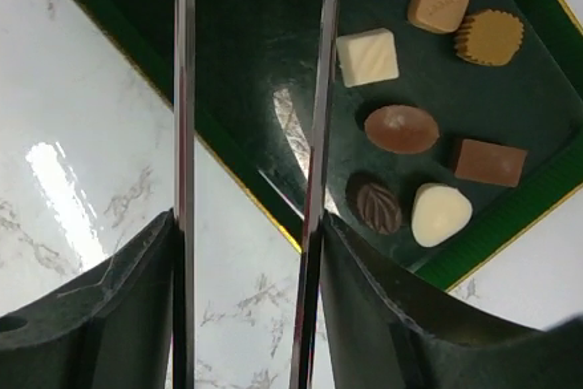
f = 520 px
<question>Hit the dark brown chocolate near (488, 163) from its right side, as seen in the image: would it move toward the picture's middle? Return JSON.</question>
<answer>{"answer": "yes"}</answer>
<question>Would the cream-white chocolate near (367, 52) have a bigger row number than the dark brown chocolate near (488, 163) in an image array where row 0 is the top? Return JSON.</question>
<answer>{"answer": "no"}</answer>
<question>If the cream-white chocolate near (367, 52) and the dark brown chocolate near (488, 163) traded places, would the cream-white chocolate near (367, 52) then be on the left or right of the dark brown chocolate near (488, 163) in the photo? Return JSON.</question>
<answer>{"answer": "right"}</answer>
